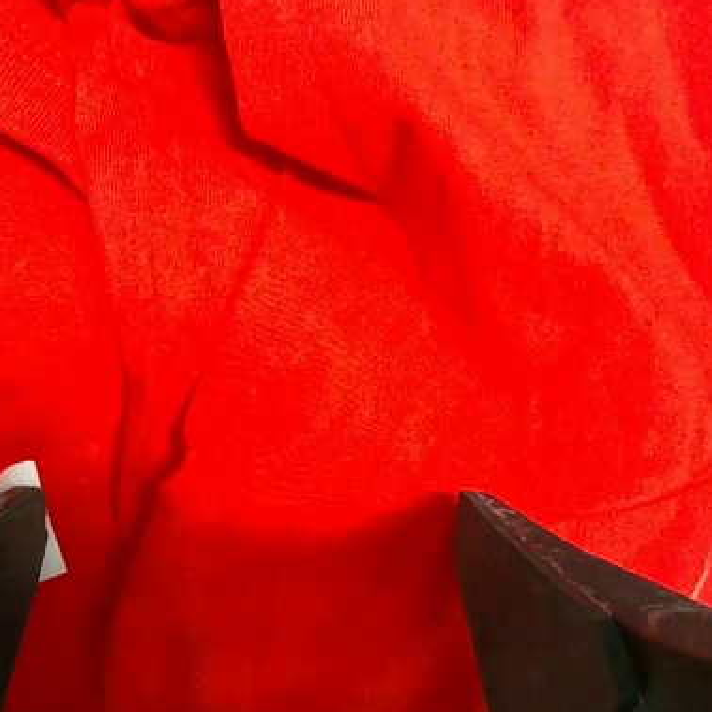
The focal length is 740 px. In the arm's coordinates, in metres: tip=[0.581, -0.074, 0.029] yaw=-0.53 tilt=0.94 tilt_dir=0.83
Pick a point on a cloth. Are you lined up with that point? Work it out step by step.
Cloth: pixel (249, 586)
Going straight down, the gripper lands at: (242, 505)
Offset right in the image ≈ 0.002 m
Offset up in the image ≈ -0.017 m
Image right, in the arm's axes = (cos(yaw), sin(yaw)) = (cos(-0.53), sin(-0.53)) = (0.863, -0.506)
Image up, in the arm's axes = (-sin(yaw), cos(yaw)) = (0.506, 0.863)
Move = offset right × image right + offset up × image up = 0.002 × (0.863, -0.506) + (-0.017) × (0.506, 0.863) = (-0.007, -0.016) m
New position = tip + move = (0.581, -0.074) + (-0.007, -0.016) = (0.574, -0.090) m
Length of the move = √((-0.007)² + (-0.016)²) = 0.017 m
Lined up (within 0.02 m)? 0.017 < 0.02, so yes
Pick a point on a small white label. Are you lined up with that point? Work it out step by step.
Small white label: pixel (49, 558)
Going straight down, the gripper lands at: (242, 505)
Offset right in the image ≈ -0.038 m
Offset up in the image ≈ -0.010 m
Image right, in the arm's axes = (cos(yaw), sin(yaw)) = (cos(-0.53), sin(-0.53)) = (0.863, -0.506)
Image up, in the arm's axes = (-sin(yaw), cos(yaw)) = (0.506, 0.863)
Move = offset right × image right + offset up × image up = -0.038 × (0.863, -0.506) + (-0.010) × (0.506, 0.863) = (-0.038, 0.011) m
New position = tip + move = (0.581, -0.074) + (-0.038, 0.011) = (0.543, -0.063) m
Length of the move = √((-0.038)² + 0.011²) = 0.040 m
Lined up (within 0.02 m)? 0.040 ≥ 0.02, so no
